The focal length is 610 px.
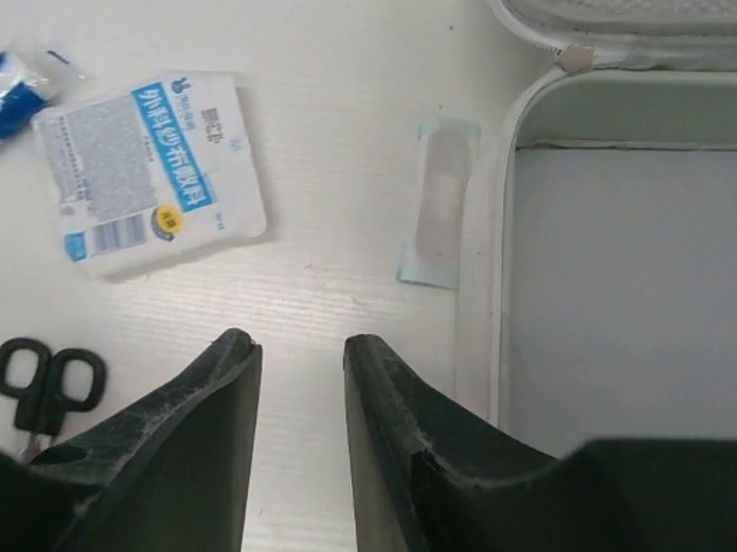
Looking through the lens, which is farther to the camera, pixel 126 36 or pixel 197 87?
pixel 126 36

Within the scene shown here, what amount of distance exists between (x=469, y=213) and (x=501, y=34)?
10.6cm

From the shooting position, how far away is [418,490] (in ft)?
0.209

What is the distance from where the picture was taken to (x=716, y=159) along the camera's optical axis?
0.321m

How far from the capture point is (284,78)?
329 mm

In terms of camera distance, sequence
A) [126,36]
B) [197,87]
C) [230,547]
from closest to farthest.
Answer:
[230,547], [197,87], [126,36]

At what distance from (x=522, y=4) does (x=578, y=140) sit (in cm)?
9.1

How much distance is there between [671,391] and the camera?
1.018 feet

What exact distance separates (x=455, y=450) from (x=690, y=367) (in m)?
0.275

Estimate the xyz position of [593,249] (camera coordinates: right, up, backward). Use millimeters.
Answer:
(112, 13, -317)

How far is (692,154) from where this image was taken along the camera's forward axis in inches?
12.64

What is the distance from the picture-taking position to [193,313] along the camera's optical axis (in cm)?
31.5

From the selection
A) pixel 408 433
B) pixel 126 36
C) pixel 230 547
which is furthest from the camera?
pixel 126 36

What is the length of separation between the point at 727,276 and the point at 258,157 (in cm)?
24.3

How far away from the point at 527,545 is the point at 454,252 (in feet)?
0.918

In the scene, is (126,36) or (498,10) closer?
(498,10)

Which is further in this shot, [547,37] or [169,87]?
[169,87]

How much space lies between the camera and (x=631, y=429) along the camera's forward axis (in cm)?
30.9

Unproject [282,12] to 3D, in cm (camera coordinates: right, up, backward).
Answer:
(-4.8, 14.6, -33.4)

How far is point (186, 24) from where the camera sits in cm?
33.2

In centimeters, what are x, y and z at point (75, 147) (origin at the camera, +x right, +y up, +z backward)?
(-15.4, 6.8, -30.8)

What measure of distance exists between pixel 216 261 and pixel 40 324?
0.333 ft

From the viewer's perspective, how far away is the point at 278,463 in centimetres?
30.8
